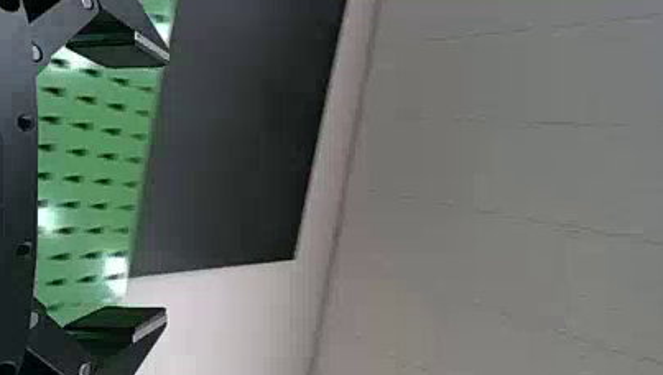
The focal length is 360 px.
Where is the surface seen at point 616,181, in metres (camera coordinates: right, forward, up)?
(0.776, 0.950, 0.016)

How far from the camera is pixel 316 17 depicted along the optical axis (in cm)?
115.7

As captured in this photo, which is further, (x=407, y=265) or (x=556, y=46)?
(x=407, y=265)

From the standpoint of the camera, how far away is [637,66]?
94.5cm

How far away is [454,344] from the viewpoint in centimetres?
117.2

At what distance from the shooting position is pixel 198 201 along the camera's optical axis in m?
0.952

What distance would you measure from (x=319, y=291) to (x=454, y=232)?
0.607m

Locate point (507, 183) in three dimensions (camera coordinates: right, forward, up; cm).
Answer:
(55.9, 111.8, 1.3)

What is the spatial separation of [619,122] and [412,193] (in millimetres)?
641

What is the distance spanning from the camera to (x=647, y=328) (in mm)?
885

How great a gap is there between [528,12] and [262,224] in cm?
109.4

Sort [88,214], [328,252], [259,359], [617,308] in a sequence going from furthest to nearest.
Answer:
1. [328,252]
2. [259,359]
3. [617,308]
4. [88,214]

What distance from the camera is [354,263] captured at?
4.733 ft

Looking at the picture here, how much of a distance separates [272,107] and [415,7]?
74.5 cm

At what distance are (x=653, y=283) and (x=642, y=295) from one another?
0.040 meters

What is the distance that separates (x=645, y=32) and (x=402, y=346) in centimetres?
121.0

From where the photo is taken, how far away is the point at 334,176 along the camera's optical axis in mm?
1433

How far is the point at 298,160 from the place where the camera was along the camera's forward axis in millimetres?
1214

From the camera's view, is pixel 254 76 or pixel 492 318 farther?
pixel 492 318

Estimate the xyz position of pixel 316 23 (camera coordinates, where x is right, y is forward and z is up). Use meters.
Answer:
(-0.049, 1.162, 0.537)

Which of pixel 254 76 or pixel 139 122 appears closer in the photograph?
pixel 139 122

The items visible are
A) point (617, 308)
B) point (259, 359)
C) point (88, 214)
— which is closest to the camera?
point (88, 214)

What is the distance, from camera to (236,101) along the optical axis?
0.986m
